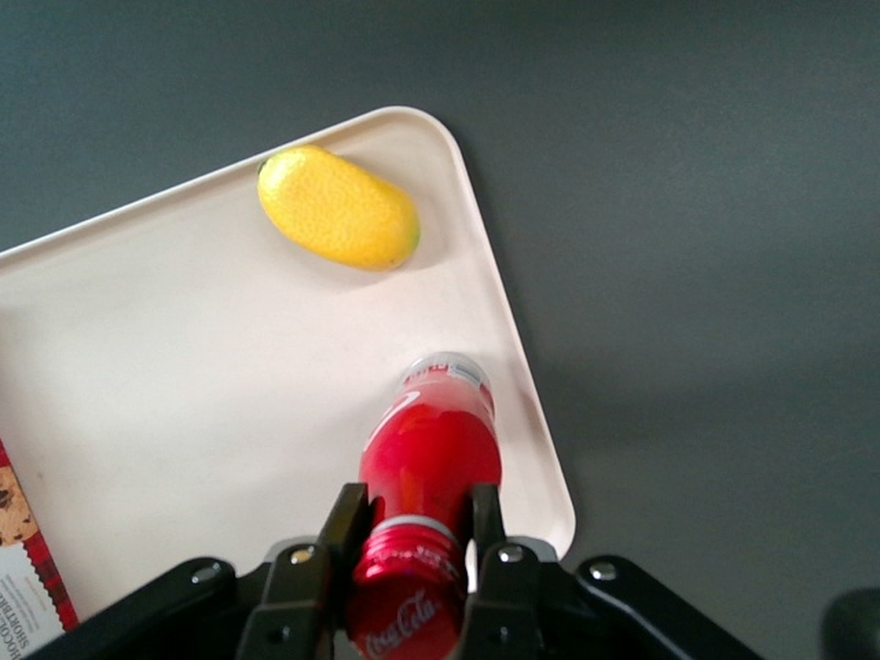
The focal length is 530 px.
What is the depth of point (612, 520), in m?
0.301
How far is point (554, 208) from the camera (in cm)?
28.1
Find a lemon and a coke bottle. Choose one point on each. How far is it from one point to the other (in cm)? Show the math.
Lemon: pixel (340, 209), depth: about 24.4 cm
Coke bottle: pixel (428, 461), depth: about 15.2 cm
Gap across the image: about 10.3 cm
Depth gap = 24.4 - 15.2 = 9.2 cm
Straight-line distance = sqrt(gap across the image^2 + depth gap^2) = sqrt(10.3^2 + 9.2^2) = 13.8 cm
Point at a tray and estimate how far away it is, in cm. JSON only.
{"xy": [208, 399], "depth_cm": 30.8}
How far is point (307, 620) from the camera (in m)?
0.088
